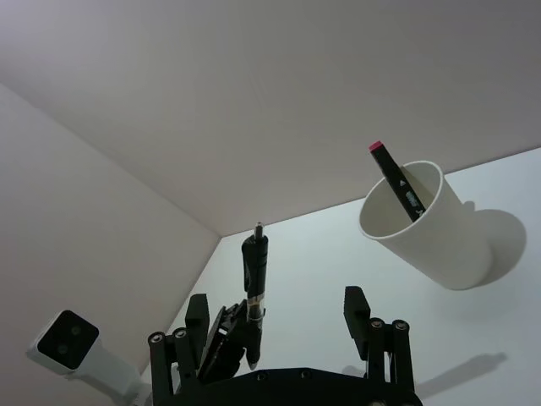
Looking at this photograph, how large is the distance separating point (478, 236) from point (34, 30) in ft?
2.306

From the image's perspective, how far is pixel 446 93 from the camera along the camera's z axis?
0.362 metres

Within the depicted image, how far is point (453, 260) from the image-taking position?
30.8cm

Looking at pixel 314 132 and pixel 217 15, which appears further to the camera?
pixel 314 132

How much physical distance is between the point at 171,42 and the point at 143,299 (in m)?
0.627

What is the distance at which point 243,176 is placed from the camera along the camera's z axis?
2.242 ft

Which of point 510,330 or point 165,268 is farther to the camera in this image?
point 165,268

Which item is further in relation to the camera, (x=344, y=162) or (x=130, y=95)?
(x=130, y=95)

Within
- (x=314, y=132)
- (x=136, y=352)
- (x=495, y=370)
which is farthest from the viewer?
(x=136, y=352)

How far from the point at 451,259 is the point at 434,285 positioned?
0.081 meters

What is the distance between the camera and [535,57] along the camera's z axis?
0.298 metres

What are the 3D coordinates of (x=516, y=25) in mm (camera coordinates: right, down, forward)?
(212, -152, 283)

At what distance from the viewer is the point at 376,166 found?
51.0 centimetres

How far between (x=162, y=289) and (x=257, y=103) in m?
0.587

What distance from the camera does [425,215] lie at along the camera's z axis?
27.6 centimetres

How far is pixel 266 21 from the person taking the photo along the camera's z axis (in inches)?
14.62

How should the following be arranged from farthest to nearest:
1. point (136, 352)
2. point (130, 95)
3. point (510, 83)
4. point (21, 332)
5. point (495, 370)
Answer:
point (136, 352)
point (21, 332)
point (130, 95)
point (510, 83)
point (495, 370)

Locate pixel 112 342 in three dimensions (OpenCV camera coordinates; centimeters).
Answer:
(-36.9, 33.2, 78.5)

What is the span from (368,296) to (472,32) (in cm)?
31.7

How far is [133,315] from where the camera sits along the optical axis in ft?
2.684

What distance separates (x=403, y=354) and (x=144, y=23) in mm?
484

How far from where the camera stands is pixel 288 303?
56.3 centimetres

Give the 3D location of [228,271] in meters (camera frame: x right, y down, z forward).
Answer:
(-0.095, 0.166, 0.806)
